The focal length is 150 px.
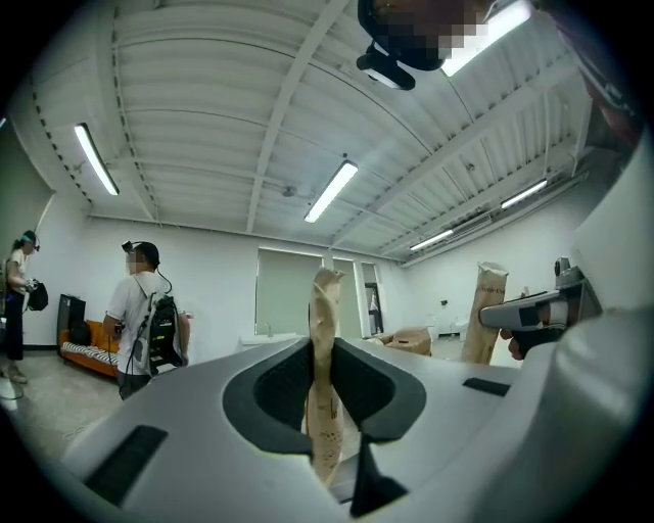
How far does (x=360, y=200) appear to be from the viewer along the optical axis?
95.48 inches

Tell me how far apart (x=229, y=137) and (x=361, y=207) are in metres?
1.970

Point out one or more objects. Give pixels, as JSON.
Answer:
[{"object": "packet", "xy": [325, 347]}]

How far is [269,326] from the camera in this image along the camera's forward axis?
2.463 metres

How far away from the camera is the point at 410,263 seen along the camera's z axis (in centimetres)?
469.1

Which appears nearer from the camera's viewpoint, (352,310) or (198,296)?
(198,296)

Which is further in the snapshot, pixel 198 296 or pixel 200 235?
pixel 200 235

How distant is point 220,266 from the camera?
2434 mm

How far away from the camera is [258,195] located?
6.213 ft

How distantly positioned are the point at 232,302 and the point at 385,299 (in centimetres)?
388.0

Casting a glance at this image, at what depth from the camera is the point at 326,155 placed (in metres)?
1.612

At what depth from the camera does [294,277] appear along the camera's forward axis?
125.04 inches

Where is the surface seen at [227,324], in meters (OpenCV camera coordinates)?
(-1.595, 1.045, 2.201)

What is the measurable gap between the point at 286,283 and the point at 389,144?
9.338ft

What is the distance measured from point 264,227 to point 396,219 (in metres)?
2.690

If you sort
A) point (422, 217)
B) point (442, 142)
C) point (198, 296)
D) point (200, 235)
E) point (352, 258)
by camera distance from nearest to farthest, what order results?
point (442, 142)
point (198, 296)
point (200, 235)
point (422, 217)
point (352, 258)

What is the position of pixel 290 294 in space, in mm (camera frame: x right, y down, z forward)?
(-667, 672, 3007)

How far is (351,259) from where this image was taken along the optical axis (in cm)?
414.3
